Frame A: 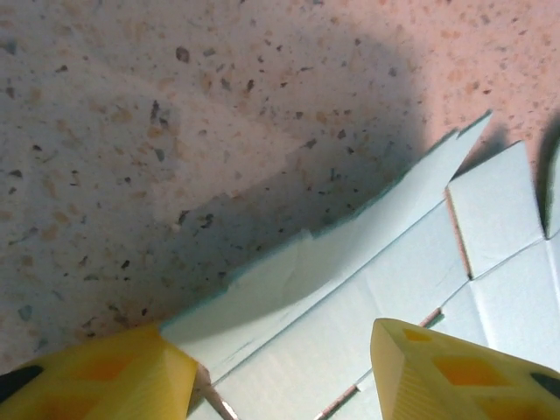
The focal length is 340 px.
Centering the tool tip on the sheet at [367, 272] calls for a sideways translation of 1.1 inches to the right.
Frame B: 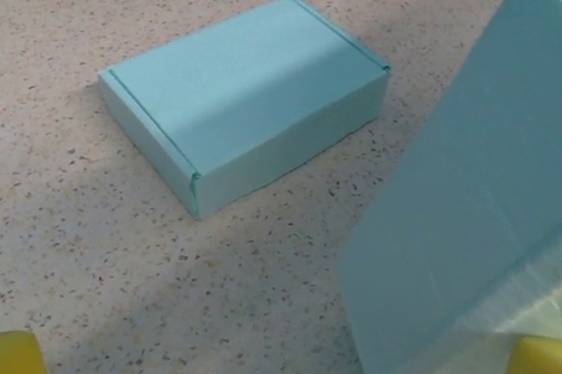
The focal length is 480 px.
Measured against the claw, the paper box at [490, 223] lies right.
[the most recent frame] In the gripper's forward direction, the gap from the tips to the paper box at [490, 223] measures 0.4 inches.
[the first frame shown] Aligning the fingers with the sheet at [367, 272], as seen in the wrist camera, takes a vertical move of 0.1 inches up.
